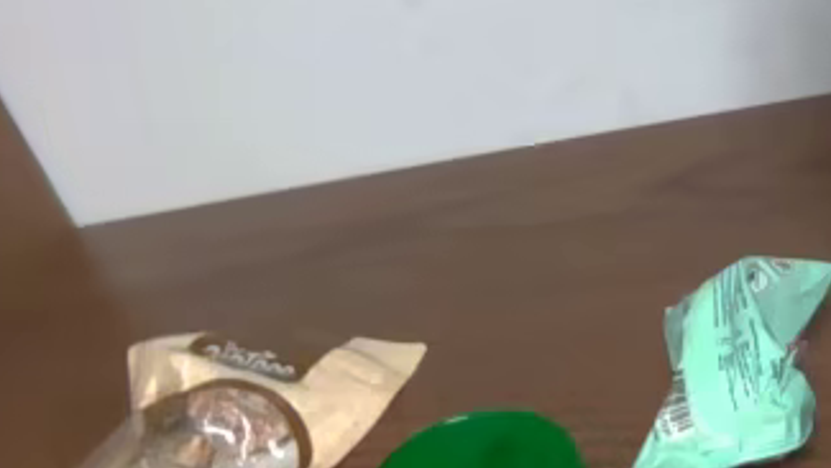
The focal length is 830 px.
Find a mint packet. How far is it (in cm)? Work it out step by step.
Position in the image: (735, 415)
Opposite edges: (670, 363), (809, 387)
Size in pixels = √((809 − 670)² + (387 − 363)²) = 141 px
Real size ≈ 5.0 cm
Distance = focal length × real size ÷ size in pixels = 830 × 5.0 ÷ 141 = 29.4 cm
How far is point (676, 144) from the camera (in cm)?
57.9
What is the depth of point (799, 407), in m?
0.293
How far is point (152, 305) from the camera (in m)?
0.570
